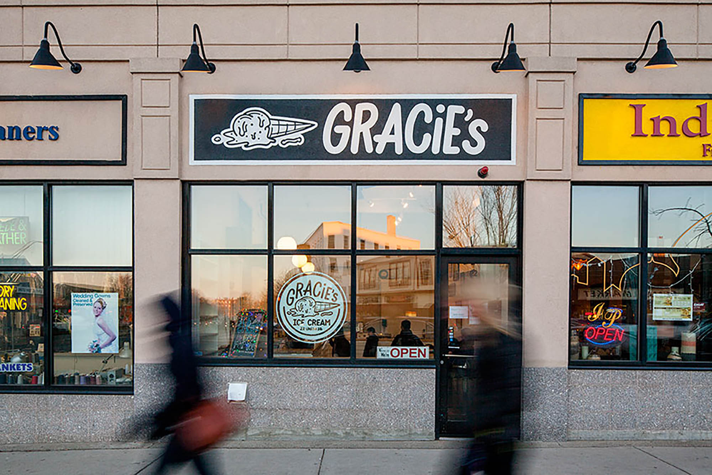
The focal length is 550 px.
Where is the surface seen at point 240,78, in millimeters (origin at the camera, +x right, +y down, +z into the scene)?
(-1532, -2110, 7262)

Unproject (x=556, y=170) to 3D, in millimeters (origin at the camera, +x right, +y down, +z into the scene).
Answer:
(2592, -863, 7062)

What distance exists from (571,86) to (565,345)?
3.35m

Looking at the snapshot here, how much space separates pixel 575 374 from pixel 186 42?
264 inches

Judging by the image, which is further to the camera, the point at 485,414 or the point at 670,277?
the point at 670,277

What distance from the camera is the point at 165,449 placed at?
4.47 metres

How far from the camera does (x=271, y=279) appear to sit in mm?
7297

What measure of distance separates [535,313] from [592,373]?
1096mm

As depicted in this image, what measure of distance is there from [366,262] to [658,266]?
12.7 ft

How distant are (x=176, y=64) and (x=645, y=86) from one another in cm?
613

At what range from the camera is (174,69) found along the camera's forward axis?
7160 mm

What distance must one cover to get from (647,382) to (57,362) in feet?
25.5

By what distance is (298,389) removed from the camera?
714 centimetres

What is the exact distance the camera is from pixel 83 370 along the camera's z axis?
736 centimetres

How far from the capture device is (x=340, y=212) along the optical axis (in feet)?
24.0

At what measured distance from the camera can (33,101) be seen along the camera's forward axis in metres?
7.29

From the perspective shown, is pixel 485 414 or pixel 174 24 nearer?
pixel 485 414

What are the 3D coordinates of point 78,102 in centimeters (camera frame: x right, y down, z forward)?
(-370, -179, 730)

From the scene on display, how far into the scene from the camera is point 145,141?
23.5 feet

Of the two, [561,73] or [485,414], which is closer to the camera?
[485,414]

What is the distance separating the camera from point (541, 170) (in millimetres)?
7078
